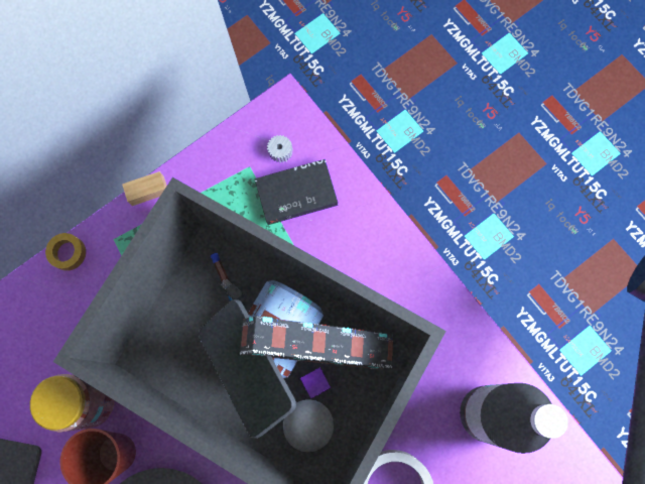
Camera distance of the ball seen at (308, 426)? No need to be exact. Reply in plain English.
The depth of the ball seen at (308, 426) is 35 in.

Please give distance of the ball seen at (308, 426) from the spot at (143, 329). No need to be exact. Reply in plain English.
distance from the ball seen at (308, 426) to the spot at (143, 329) is roughly 11 in

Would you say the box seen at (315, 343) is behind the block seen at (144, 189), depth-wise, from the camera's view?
No

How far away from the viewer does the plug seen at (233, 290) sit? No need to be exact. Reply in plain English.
The camera sees the plug seen at (233, 290) at a depth of 38 in.

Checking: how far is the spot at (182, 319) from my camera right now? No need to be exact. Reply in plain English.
Seen from the camera, the spot at (182, 319) lies at a depth of 39 in.

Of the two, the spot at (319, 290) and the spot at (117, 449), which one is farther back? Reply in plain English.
As for the spot at (319, 290) and the spot at (117, 449), the farther away is the spot at (319, 290).

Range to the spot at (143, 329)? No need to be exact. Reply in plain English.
The range from the camera to the spot at (143, 329) is 39 in.

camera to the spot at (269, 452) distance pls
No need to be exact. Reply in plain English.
The distance between the lens and the spot at (269, 452) is 37 in.

